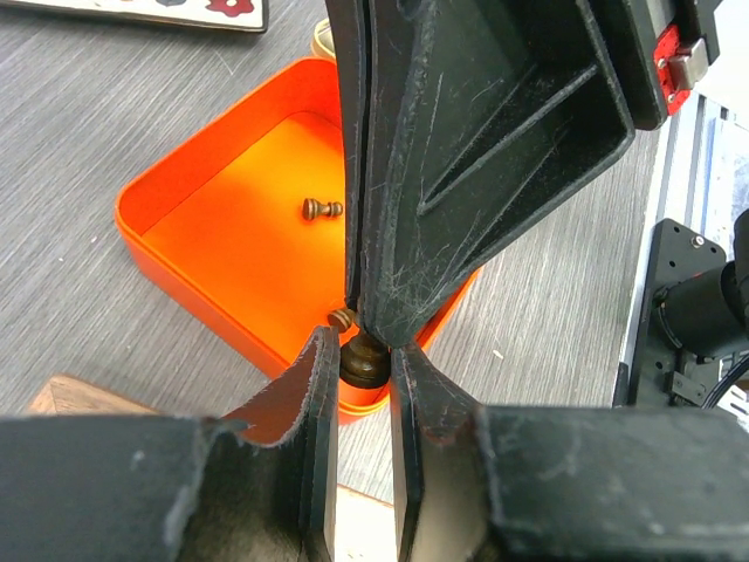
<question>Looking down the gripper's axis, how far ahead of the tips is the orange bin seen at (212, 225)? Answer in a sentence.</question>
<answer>The forward distance from the fingertips along the approach axis to the orange bin seen at (212, 225) is 15cm.</answer>
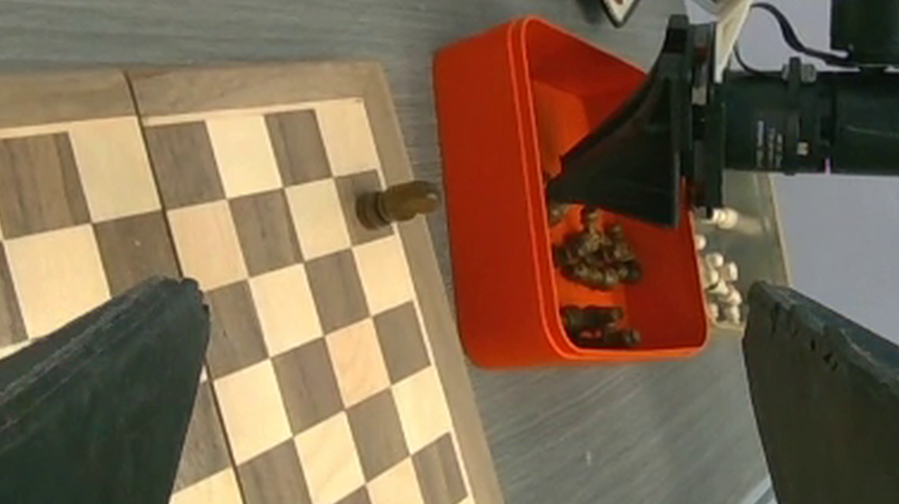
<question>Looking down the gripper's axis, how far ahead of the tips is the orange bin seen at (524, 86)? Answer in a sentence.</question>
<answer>The forward distance from the fingertips along the approach axis to the orange bin seen at (524, 86) is 26cm.</answer>
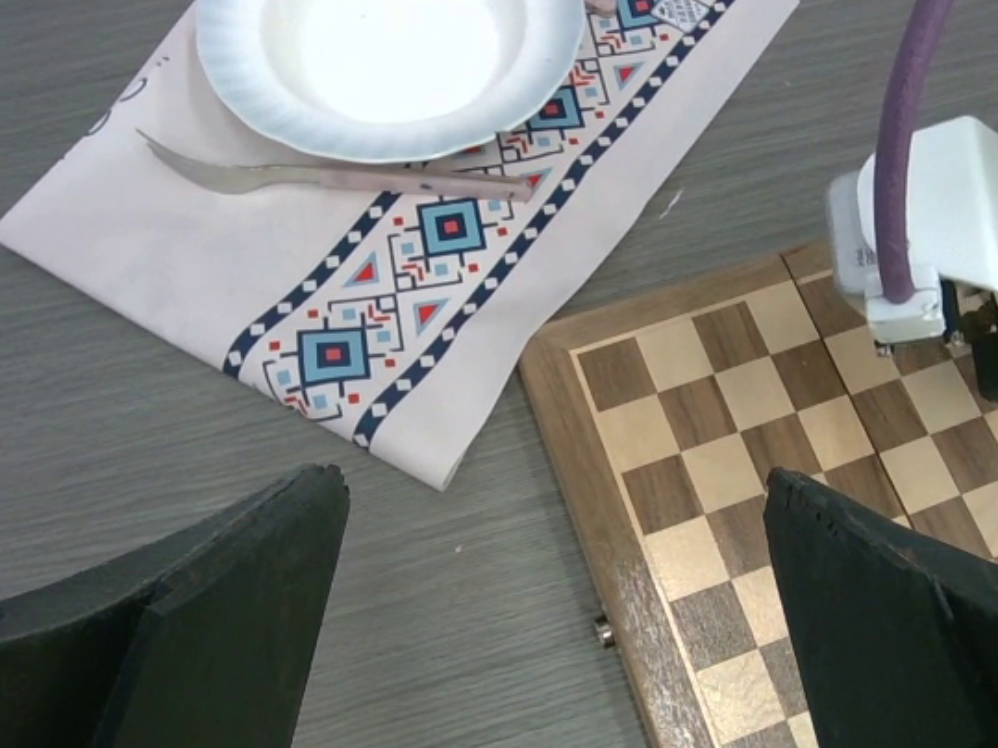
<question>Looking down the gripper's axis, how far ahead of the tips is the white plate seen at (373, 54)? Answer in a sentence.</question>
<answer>The forward distance from the fingertips along the approach axis to the white plate seen at (373, 54) is 33cm.</answer>
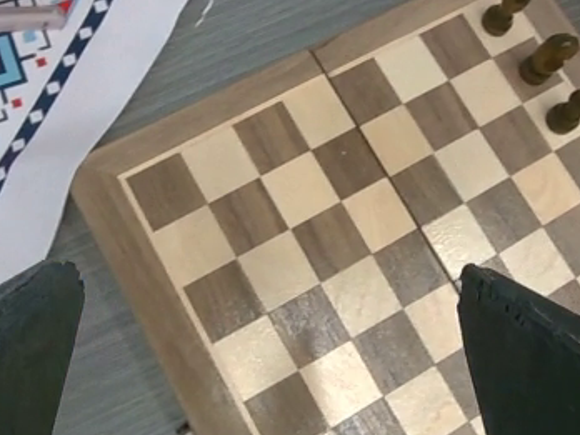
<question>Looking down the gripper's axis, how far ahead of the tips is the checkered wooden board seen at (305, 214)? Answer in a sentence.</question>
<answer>The forward distance from the fingertips along the approach axis to the checkered wooden board seen at (305, 214) is 12cm.</answer>
